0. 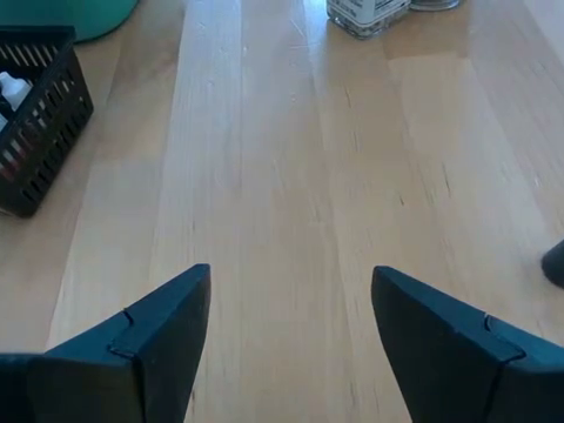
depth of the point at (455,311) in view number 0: 7.7 centimeters
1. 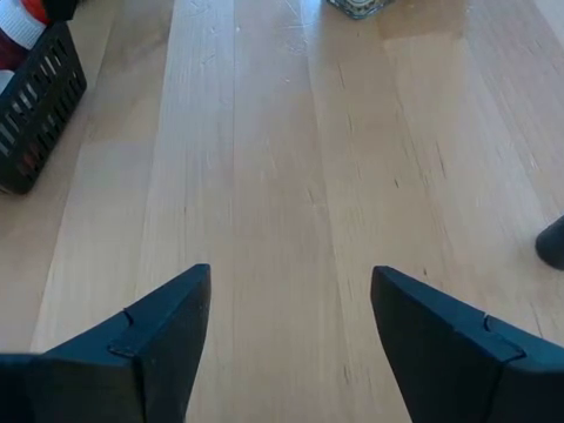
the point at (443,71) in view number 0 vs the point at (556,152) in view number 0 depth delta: 3.7 centimeters
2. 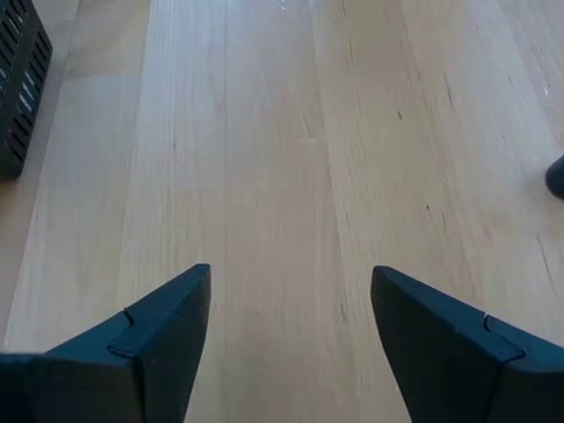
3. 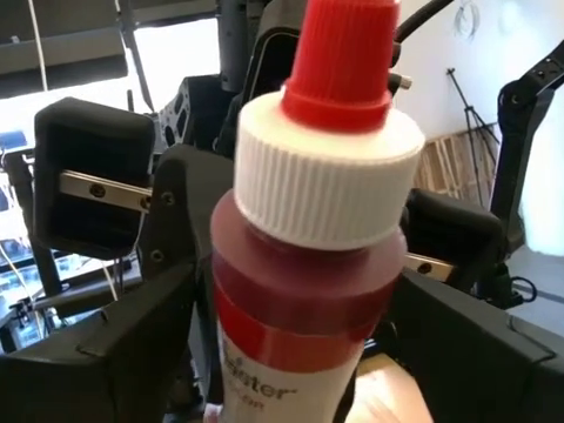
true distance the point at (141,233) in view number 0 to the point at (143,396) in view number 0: 14.8 centimeters
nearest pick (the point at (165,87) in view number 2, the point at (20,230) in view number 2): the point at (20,230) in view number 2
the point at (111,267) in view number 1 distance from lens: 17.9 centimeters
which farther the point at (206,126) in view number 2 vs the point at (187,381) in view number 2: the point at (206,126) in view number 2
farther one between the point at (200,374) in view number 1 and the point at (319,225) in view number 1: the point at (319,225) in view number 1
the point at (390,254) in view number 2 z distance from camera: 15.3 centimeters
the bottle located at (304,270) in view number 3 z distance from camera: 5.9 centimeters
